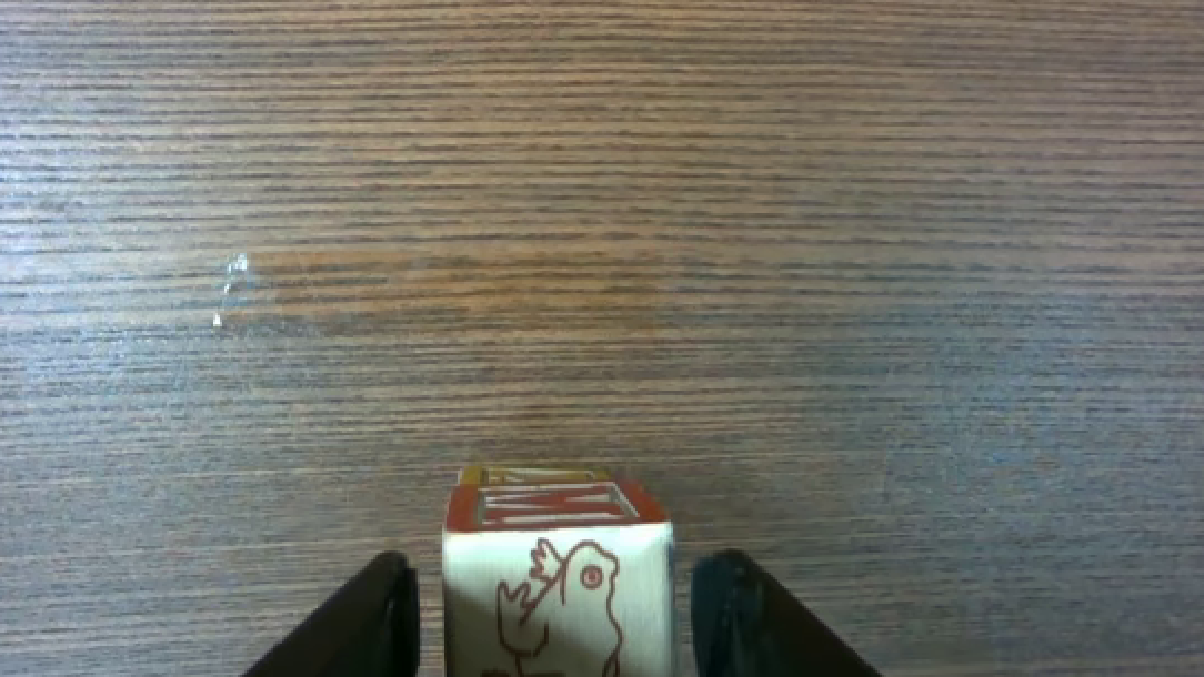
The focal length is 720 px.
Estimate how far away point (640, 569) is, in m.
0.09
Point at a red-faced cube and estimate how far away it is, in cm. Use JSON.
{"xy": [558, 591], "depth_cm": 9.0}
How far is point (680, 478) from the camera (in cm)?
15.5
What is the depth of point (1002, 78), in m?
0.16
